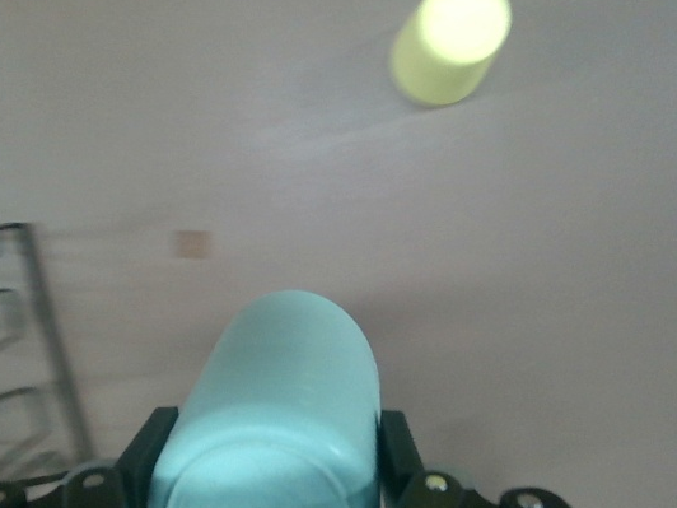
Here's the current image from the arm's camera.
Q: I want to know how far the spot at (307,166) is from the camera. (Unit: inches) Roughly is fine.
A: About 16 in.
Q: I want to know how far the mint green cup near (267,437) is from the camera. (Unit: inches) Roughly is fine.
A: About 4 in.
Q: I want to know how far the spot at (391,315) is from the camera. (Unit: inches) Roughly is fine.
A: About 17 in.
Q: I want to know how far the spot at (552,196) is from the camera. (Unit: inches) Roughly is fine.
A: About 16 in.
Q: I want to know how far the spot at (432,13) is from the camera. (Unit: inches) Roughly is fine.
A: About 13 in.
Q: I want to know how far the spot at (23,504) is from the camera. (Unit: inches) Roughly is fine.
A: About 4 in.
